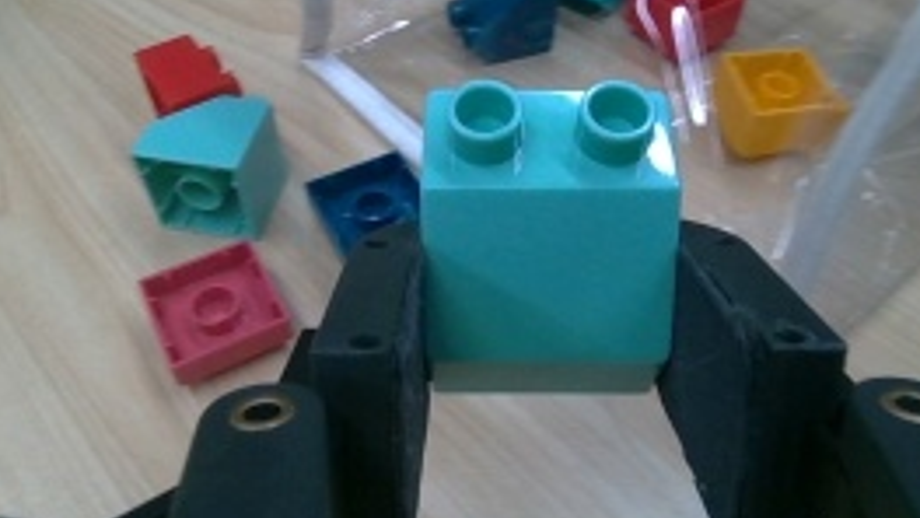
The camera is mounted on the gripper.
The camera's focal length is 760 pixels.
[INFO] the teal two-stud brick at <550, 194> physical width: 3.1 centimeters
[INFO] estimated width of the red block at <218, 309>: 3.2 centimeters
